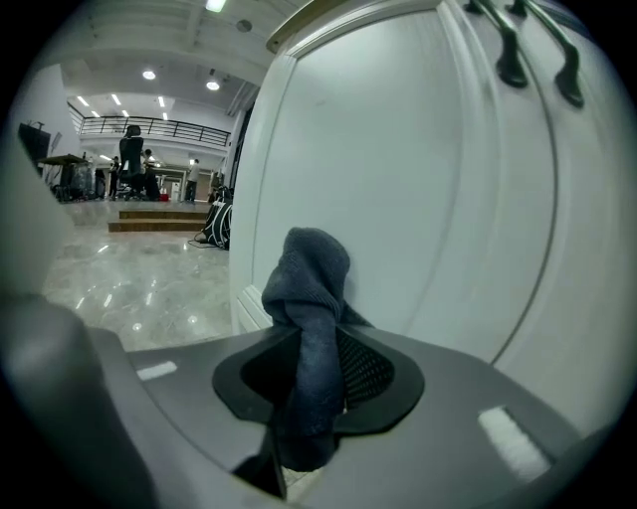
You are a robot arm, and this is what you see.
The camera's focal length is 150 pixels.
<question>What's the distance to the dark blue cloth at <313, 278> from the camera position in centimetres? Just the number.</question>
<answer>9.8</answer>
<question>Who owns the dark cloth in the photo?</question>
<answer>Can't tell from the photo</answer>
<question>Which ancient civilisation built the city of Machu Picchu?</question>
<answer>The Inca civilisation built Machu Picchu.</answer>
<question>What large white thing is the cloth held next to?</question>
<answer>The cloth is next to a white cabinet.</answer>
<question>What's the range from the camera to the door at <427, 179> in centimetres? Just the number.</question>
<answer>5.9</answer>
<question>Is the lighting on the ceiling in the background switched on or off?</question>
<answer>On</answer>
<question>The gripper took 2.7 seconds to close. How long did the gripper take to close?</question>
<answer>2.7 seconds</answer>
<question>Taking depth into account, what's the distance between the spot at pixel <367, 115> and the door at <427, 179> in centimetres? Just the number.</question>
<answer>5.8</answer>
